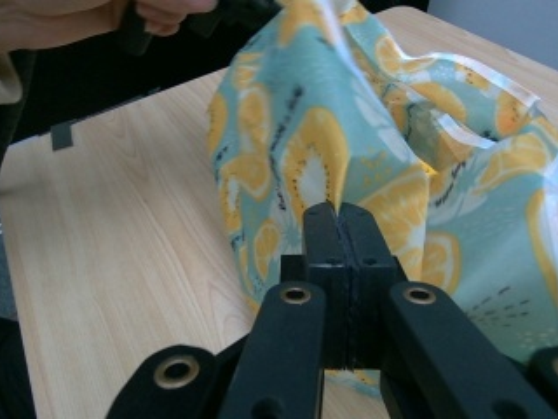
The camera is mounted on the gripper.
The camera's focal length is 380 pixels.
Can you tell if the point at (54, 330) is more than 8 inches away from the camera?
Answer:
yes
Could you figure out which of the point at (56, 210) and the point at (49, 329) is farther away? Reply in plain English.
Answer:
Of the point at (56, 210) and the point at (49, 329), the one with the larger depth is the point at (56, 210).
what depth is the point at (532, 39) at
(Unit: inches) Reply in plain English.
Answer:
Seen from the camera, the point at (532, 39) lies at a depth of 50.2 inches.
The point at (131, 262) is how far from the point at (49, 329) (inches)? Reply in plain English.
Answer:
As the crow flies, the point at (49, 329) to the point at (131, 262) is 2.7 inches.
Where along the depth axis is the point at (131, 262), counting from the camera (inches)? Reply in plain English.
Answer:
Along the camera's viewing axis, the point at (131, 262) is 12.0 inches out.
